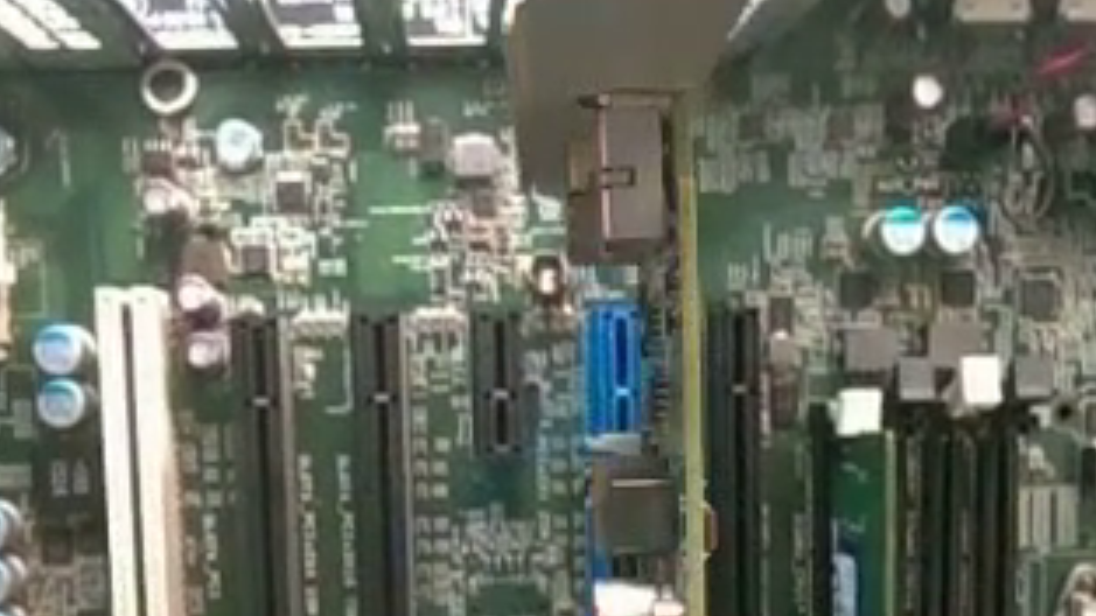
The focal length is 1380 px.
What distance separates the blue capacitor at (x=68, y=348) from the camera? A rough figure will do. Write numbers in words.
Nine inches

